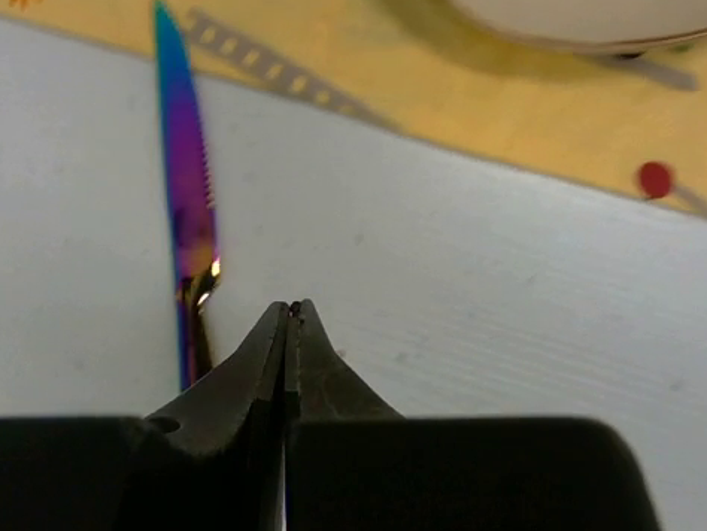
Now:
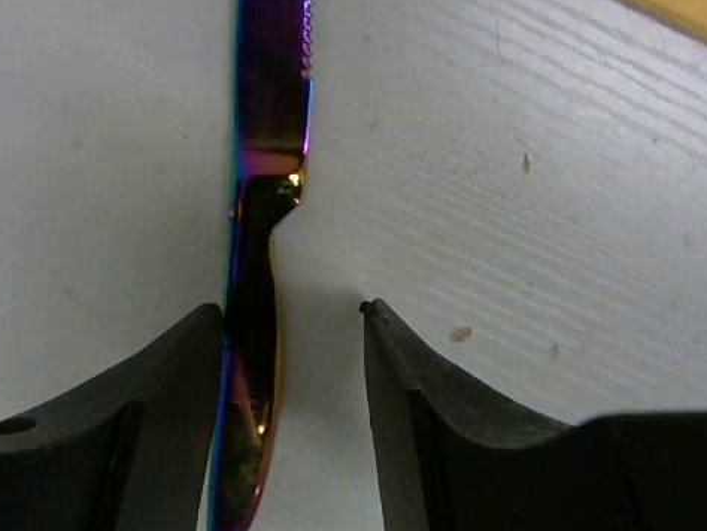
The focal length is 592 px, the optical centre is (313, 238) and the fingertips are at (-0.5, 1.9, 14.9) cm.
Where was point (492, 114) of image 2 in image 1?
[333, 209]
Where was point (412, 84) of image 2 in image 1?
[279, 200]
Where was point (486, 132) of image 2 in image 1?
[331, 220]
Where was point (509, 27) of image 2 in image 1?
[333, 158]
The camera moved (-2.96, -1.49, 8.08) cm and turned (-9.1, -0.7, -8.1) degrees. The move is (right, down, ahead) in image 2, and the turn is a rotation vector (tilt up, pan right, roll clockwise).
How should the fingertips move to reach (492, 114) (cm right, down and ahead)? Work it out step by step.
In image 1: (333, 209)
Lens distortion: small
With the camera's turn undone = (333, 209) rotated by (9.1, 0.7, 8.1) degrees = (351, 117)
Disparity in x = 351 - 492 = -141 px
Pixels from centre = 351 - 313 = 38 px
Depth = (focal length · move right - pixels from centre · move ahead) / disparity = (592 · (-2.96) - 38 · 8.08) / (-141) = (-1752.32 - 307.04) / (-141) = -2059.36 / (-141) = 14.6 cm
Right of the camera = (x - centre x) · depth / focal length = (492 - 313) · 14.6 / 592 = 4.4 cm
Down from the camera = (y - centre y) · depth / focal length = (114 - 238) · 14.6 / 592 = -3.1 cm
Offset = (right, down, depth) - fingertips = (4.4, -3.1, 14.6) - (-0.5, 1.9, 14.9) = (4.9, -5.0, -0.3) cm
Between the fingers? no
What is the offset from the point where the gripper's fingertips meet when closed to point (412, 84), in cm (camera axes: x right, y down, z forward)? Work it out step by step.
In image 1: (279, 200)
Lens distortion: small
With the camera's turn undone = (279, 200) rotated by (9.1, 0.7, 8.1) degrees = (298, 100)
Disparity in x = 298 - 412 = -114 px
Pixels from centre = 298 - 313 = -15 px
Depth = (focal length · move right - pixels from centre · move ahead) / disparity = (592 · (-2.96) - (-15) · 8.08) / (-114) = (-1752.32 - (-121.2)) / (-114) = -1631.12 / (-114) = 14.3 cm
Right of the camera = (x - centre x) · depth / focal length = (412 - 313) · 14.3 / 592 = 2.4 cm
Down from the camera = (y - centre y) · depth / focal length = (84 - 238) · 14.3 / 592 = -3.7 cm
Offset = (right, down, depth) - fingertips = (2.4, -3.7, 14.3) - (-0.5, 1.9, 14.9) = (2.9, -5.6, -0.6) cm
Between the fingers? no
